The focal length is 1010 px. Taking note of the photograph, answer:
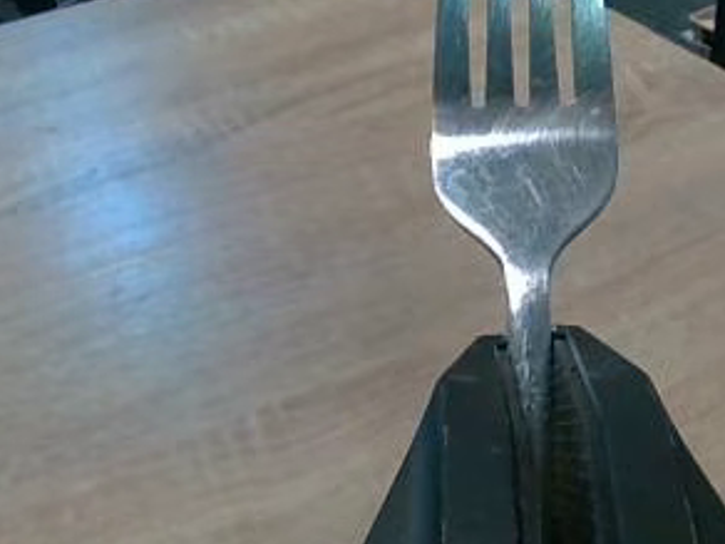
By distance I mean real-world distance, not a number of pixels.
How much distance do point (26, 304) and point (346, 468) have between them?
0.147m

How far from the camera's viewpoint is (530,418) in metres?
0.096

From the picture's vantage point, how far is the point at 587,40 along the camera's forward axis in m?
0.129

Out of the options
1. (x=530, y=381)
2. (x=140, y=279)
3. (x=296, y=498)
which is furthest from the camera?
(x=140, y=279)

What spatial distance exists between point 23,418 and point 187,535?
7.6 centimetres

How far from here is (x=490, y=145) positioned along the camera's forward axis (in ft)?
0.412

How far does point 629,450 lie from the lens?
8.1 centimetres

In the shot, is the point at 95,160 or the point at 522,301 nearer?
the point at 522,301

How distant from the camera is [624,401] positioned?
0.087 metres

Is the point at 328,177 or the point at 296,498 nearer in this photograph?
the point at 296,498

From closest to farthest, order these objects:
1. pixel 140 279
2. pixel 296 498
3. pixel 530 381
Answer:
1. pixel 530 381
2. pixel 296 498
3. pixel 140 279

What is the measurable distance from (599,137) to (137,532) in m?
0.180

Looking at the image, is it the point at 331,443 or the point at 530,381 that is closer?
the point at 530,381

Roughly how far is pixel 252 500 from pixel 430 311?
83 millimetres

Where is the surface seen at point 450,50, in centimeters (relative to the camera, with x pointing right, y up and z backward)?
(1.2, 3.1, -13.9)

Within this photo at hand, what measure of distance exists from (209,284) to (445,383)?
0.255 meters

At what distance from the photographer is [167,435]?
284 mm

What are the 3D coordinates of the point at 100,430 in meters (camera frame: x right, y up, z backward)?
(-0.074, -0.045, -0.290)

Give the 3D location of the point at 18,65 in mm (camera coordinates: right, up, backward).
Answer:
(-178, 108, -526)

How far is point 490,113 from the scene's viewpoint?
5.06 inches

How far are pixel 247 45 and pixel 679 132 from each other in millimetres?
229

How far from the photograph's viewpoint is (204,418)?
0.286 meters

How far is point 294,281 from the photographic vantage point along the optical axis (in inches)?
13.11
